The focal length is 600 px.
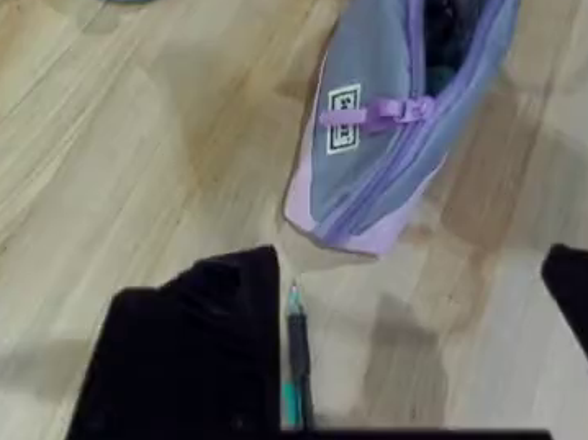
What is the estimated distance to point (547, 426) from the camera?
0.360m

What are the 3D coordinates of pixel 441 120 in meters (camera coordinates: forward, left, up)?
(0.305, -0.075, 0.051)

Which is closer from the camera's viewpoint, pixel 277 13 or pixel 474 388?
pixel 474 388

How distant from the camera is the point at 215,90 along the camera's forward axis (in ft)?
1.278

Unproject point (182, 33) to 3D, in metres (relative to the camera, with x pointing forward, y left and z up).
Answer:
(0.399, 0.075, 0.125)

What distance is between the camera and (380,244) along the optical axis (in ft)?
1.200

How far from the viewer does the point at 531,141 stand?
16.66 inches

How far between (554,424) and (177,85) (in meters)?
0.313

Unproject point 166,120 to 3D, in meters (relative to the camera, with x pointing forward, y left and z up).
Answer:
(0.377, 0.081, 0.064)

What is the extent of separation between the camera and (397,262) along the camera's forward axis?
375mm

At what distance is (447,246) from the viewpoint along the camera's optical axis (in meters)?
0.386

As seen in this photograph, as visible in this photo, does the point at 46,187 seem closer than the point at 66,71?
Yes

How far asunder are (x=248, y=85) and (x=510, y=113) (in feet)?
0.613

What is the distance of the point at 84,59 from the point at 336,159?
0.181 m

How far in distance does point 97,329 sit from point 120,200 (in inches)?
3.05

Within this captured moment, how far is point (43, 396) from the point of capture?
0.314 meters

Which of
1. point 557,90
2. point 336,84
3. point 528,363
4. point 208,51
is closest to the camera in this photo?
point 336,84

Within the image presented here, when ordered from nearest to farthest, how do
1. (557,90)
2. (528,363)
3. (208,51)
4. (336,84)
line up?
(336,84), (528,363), (208,51), (557,90)

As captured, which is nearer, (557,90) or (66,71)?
(66,71)

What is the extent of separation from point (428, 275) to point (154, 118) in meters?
0.199

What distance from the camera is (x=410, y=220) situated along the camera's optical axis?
0.386 meters

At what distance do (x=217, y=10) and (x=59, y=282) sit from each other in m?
0.210

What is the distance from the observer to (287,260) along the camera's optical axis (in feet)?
1.188
